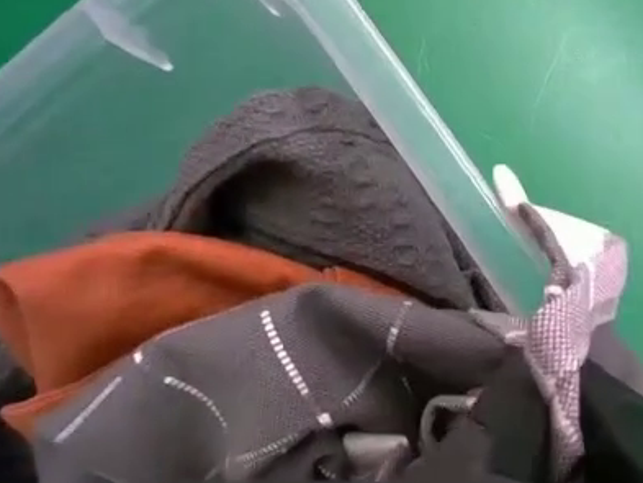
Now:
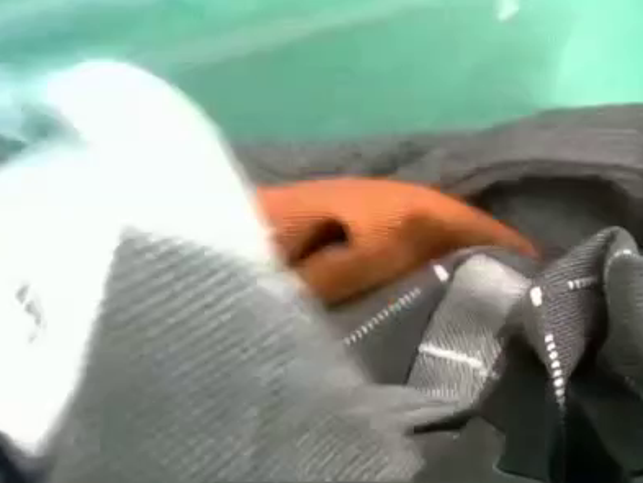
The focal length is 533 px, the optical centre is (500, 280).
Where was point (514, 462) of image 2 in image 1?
on the gripper
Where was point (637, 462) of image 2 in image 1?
on the gripper
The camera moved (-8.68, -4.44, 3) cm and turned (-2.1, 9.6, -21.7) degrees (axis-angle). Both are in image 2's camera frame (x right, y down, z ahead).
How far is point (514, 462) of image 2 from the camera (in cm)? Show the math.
Match in image 1: it moves with the camera, so can't triangulate
Depth ≈ 6.2 cm
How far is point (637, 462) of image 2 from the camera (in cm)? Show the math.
Match in image 1: it moves with the camera, so can't triangulate
Depth ≈ 6.2 cm
